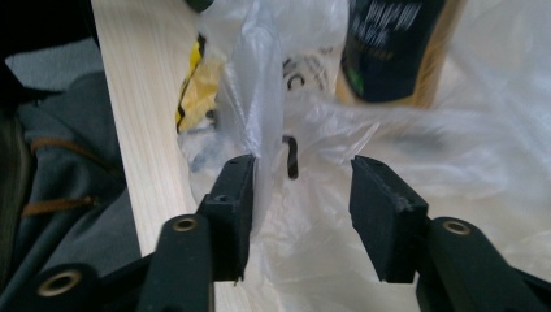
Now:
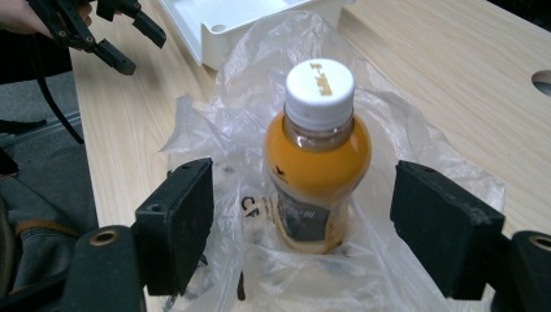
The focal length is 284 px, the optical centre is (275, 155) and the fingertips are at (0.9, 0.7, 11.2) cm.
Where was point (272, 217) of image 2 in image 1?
[327, 85]
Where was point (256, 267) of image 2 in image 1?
[312, 128]
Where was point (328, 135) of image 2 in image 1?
out of view
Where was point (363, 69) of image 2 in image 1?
out of view
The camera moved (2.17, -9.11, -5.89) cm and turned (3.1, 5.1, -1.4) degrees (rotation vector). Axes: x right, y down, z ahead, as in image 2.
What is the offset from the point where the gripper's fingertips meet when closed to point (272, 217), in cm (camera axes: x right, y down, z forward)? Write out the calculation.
Same point in image 1: (327, 85)
Lens distortion: small
Without the rotation = (327, 85) rotated by (-3.1, -5.1, 1.4) degrees = (302, 103)
Disparity in y = 103 - 217 = -114 px
Pixels from centre = 103 - 155 = -52 px
Depth = (focal length * move down - pixels from centre * move ahead) / disparity = (284 * (-9.11) - (-52) * (-5.89)) / (-114) = (-2587.24 - 306.28) / (-114) = -2893.52 / (-114) = 25.4 cm
Right of the camera = (x - centre x) * depth / focal length = (272 - 275) * 25.4 / 284 = -0.3 cm
Down from the camera = (y - centre y) * depth / focal length = (217 - 155) * 25.4 / 284 = 5.5 cm
Offset = (right, down, depth) - fingertips = (-0.3, 5.5, 25.4) - (0.9, 0.7, 11.2) = (-1.2, 4.8, 14.2) cm
Between the fingers? no
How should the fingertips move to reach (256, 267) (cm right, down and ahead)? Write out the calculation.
Same point in image 1: (312, 128)
Lens distortion: small
Without the rotation = (312, 128) rotated by (-3.1, -5.1, 1.4) degrees = (287, 144)
Disparity in y = 144 - 267 = -123 px
Pixels from centre = 144 - 155 = -11 px
Depth = (focal length * move down - pixels from centre * move ahead) / disparity = (284 * (-9.11) - (-11) * (-5.89)) / (-123) = (-2587.24 - 64.79) / (-123) = -2652.03 / (-123) = 21.6 cm
Right of the camera = (x - centre x) * depth / focal length = (256 - 275) * 21.6 / 284 = -1.4 cm
Down from the camera = (y - centre y) * depth / focal length = (267 - 155) * 21.6 / 284 = 8.5 cm
Offset = (right, down, depth) - fingertips = (-1.4, 8.5, 21.6) - (0.9, 0.7, 11.2) = (-2.3, 7.8, 10.4) cm
Between the fingers? no
